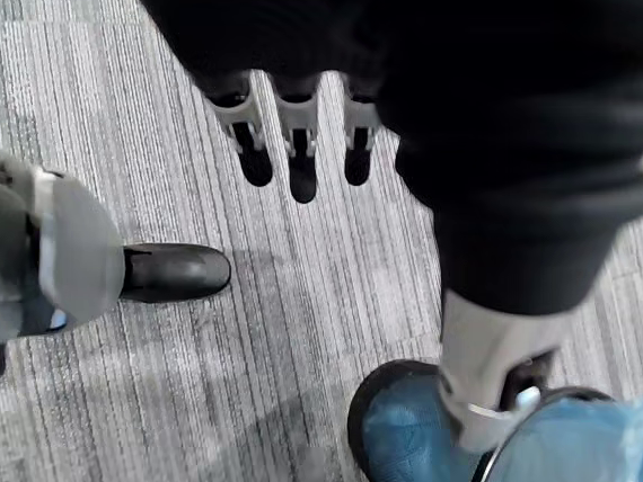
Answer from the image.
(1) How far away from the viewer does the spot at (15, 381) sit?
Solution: 0.351 metres.
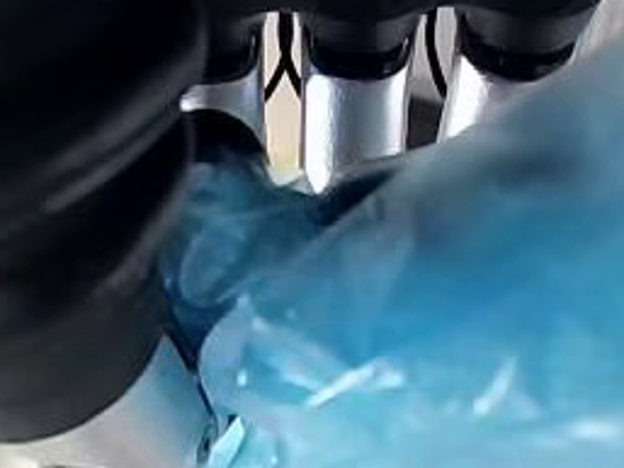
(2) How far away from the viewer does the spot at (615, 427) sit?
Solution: 0.086 metres.
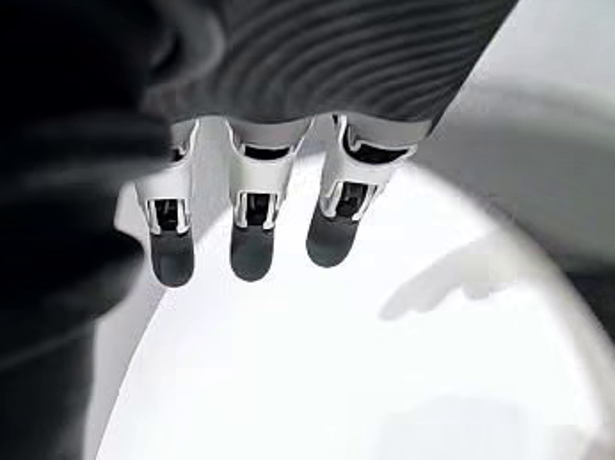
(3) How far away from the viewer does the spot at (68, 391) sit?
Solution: 0.058 metres.
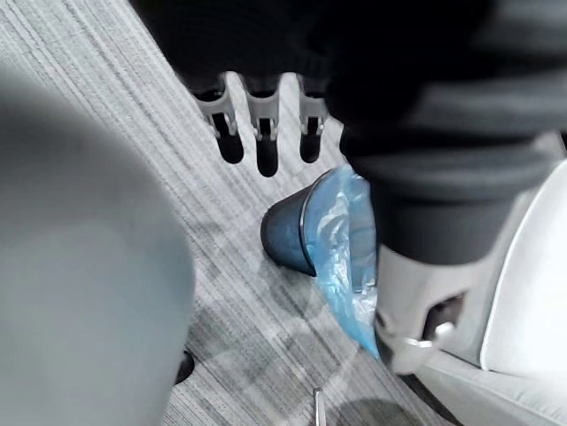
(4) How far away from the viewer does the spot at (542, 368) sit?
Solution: 0.448 metres.
